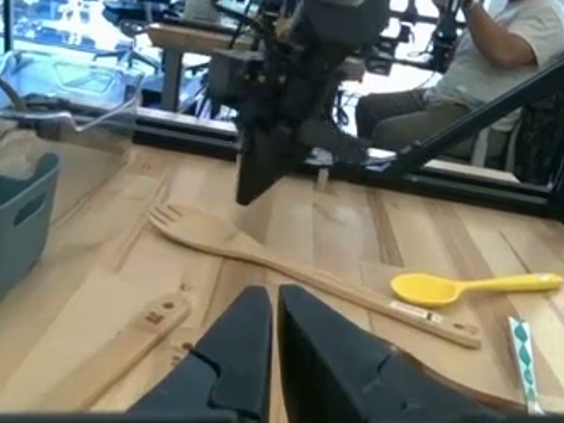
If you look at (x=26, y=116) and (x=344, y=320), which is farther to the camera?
(x=26, y=116)

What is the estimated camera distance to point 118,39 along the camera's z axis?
4.15 m

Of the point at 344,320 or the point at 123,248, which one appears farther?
the point at 123,248

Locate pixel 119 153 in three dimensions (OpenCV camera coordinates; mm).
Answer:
(-190, -68, 629)

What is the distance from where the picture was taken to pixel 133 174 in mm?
633

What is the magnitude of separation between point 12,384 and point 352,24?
0.33 metres

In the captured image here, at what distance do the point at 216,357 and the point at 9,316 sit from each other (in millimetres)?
337

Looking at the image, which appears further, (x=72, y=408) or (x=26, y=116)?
(x=26, y=116)

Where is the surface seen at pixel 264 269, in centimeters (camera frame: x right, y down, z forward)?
(-1.7, 5.1, 48.4)

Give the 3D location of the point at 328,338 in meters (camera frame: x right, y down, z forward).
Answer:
(0.007, 0.018, 0.081)

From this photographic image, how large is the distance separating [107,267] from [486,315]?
12.50 inches

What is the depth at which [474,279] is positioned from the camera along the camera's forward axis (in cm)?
54.2

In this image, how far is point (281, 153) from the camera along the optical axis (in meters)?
0.49

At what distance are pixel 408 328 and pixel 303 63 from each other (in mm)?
226

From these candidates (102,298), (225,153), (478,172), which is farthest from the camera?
(478,172)

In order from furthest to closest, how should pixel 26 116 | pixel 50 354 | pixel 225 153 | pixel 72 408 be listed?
1. pixel 225 153
2. pixel 26 116
3. pixel 50 354
4. pixel 72 408

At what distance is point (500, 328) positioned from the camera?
1.516ft

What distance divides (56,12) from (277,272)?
13.953 feet

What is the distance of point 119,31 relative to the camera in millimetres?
4130

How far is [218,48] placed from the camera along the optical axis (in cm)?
194.5

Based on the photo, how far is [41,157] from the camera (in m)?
0.46

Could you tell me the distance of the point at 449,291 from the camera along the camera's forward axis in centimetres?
48.4

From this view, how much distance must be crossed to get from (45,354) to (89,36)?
427.0 centimetres
